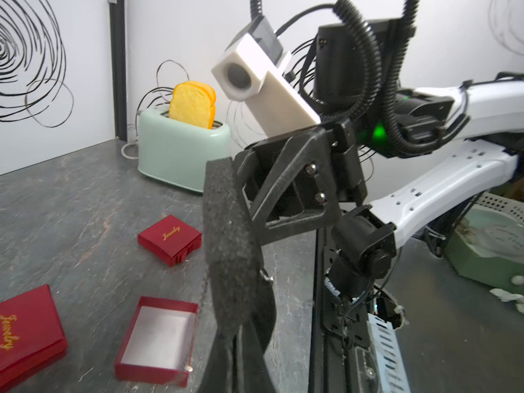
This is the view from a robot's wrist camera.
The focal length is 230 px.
The width across the red box at (171, 238) works out to 8.8cm.
